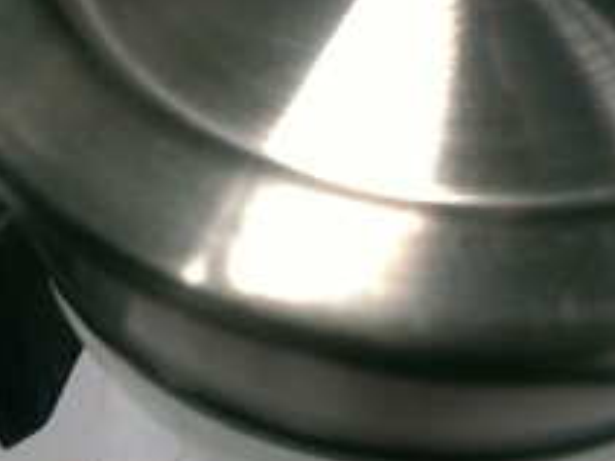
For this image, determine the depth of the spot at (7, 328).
Roughly 8.0cm
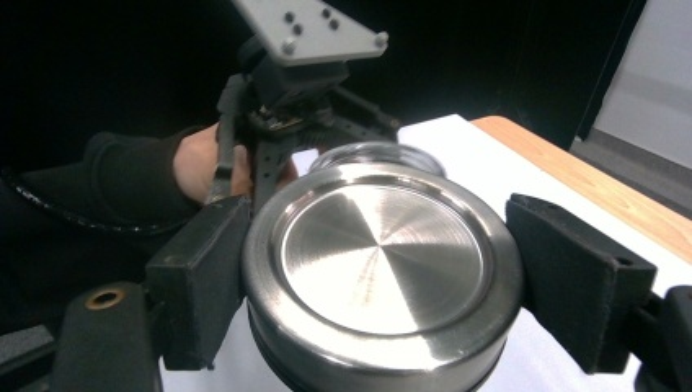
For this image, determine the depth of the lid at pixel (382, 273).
Roughly 8.1cm
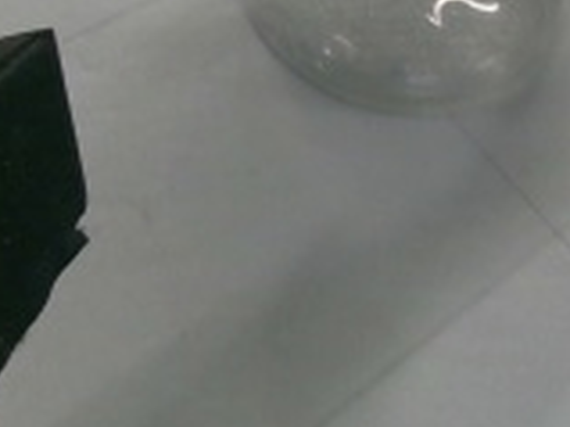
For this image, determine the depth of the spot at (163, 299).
Roughly 14.3cm
